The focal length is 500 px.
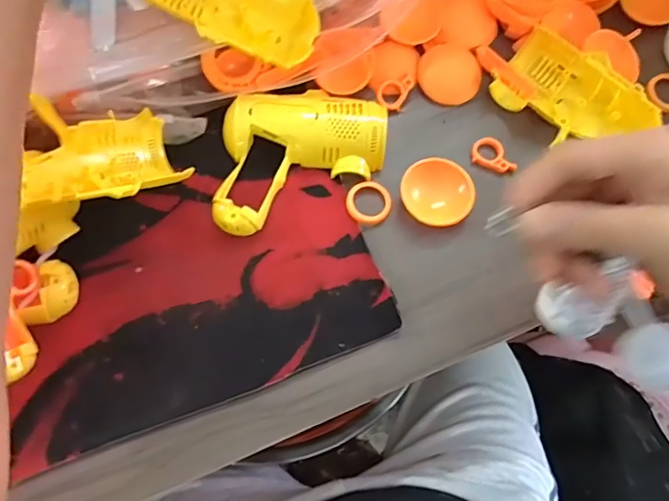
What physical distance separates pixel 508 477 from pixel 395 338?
0.211 m

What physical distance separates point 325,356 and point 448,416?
21.5 cm

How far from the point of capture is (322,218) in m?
0.393

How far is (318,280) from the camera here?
381 millimetres

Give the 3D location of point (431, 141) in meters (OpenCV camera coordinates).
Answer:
(0.082, -0.093, 0.424)

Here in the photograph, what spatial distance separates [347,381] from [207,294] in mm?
123

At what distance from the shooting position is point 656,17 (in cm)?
43.1

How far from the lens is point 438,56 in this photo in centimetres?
42.9

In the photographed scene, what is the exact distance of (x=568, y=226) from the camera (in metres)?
0.222

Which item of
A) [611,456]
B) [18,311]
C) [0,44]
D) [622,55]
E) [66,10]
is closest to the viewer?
[0,44]

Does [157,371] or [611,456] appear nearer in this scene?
[157,371]

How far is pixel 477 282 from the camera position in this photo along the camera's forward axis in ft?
1.171

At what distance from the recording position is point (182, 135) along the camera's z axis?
0.410m

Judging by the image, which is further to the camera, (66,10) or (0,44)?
(66,10)

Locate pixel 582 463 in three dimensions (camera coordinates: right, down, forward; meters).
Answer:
(0.271, 0.233, 0.543)

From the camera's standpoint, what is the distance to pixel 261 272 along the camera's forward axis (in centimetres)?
38.2

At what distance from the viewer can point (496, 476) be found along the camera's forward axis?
45.7 centimetres

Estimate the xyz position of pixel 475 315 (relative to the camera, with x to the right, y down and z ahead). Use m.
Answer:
(0.101, 0.047, 0.356)

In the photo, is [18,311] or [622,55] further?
[622,55]

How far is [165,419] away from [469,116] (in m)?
0.340

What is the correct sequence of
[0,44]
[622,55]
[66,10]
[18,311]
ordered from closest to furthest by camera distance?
[0,44] < [18,311] < [66,10] < [622,55]

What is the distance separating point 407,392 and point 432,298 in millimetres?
198

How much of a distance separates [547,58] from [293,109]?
22.1cm
